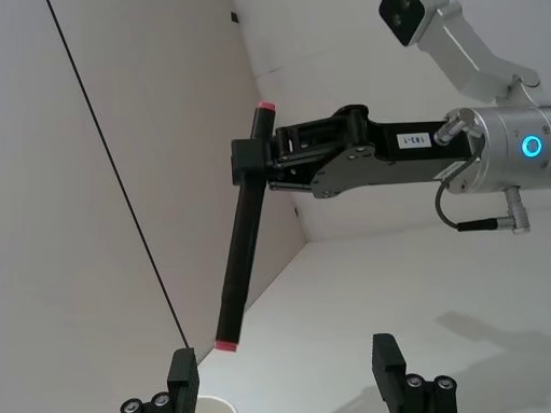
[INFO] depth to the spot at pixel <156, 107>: 0.570 meters
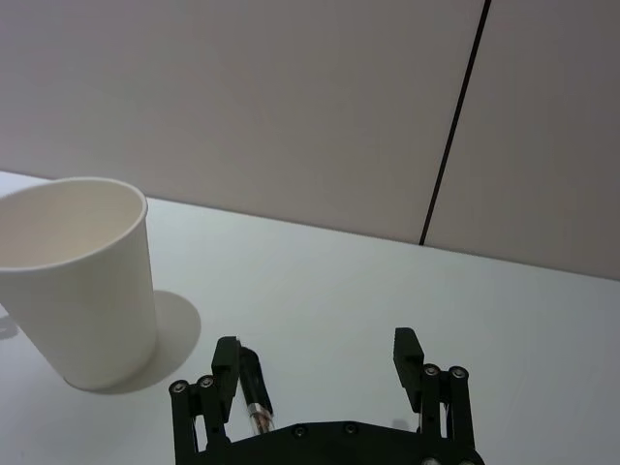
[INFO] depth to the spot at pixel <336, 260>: 0.366 meters
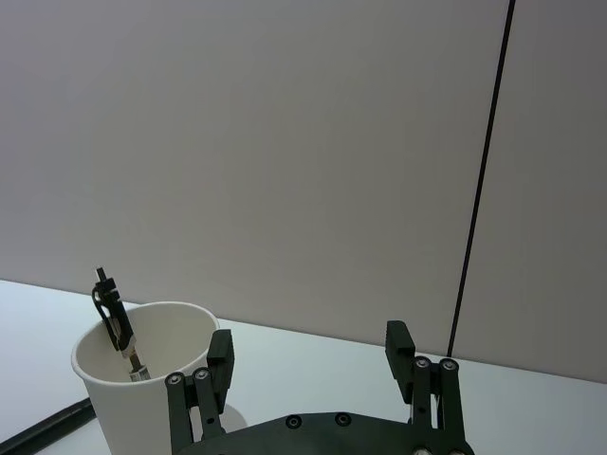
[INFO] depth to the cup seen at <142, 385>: 0.205 meters
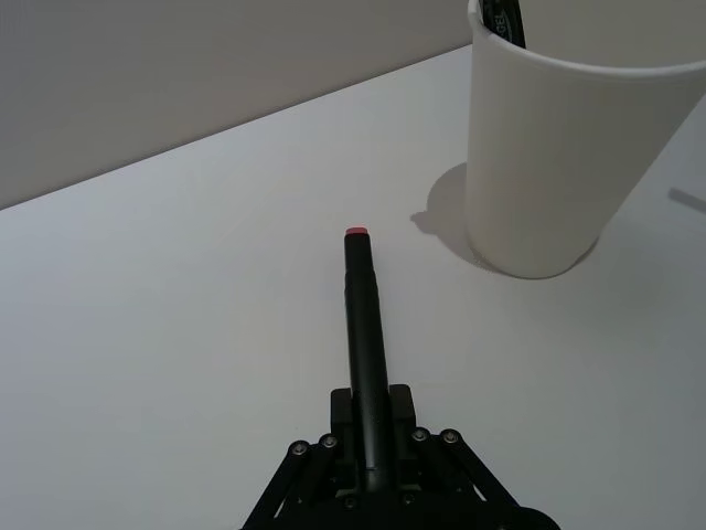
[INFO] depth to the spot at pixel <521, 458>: 0.165 meters
